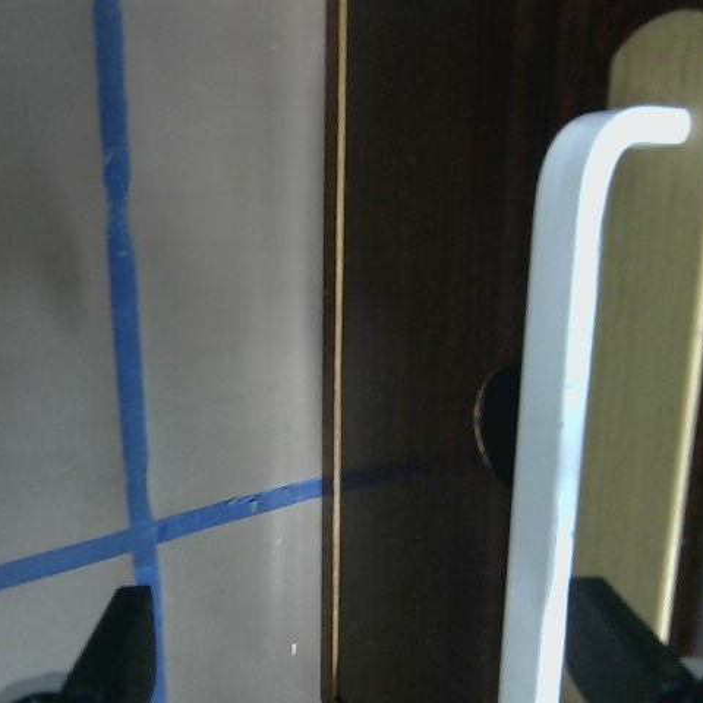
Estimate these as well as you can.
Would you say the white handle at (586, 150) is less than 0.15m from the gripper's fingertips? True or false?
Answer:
True
